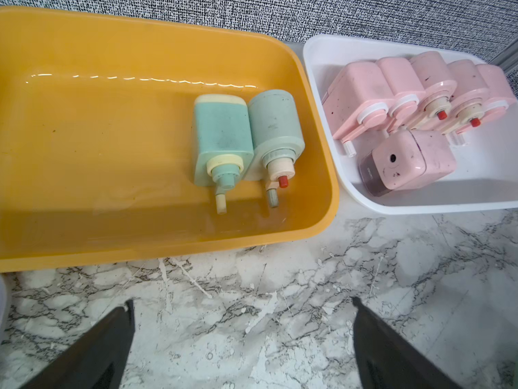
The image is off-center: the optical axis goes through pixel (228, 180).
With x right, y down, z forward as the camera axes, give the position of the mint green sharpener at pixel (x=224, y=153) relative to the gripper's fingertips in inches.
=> (-0.5, -3.1, 4.4)
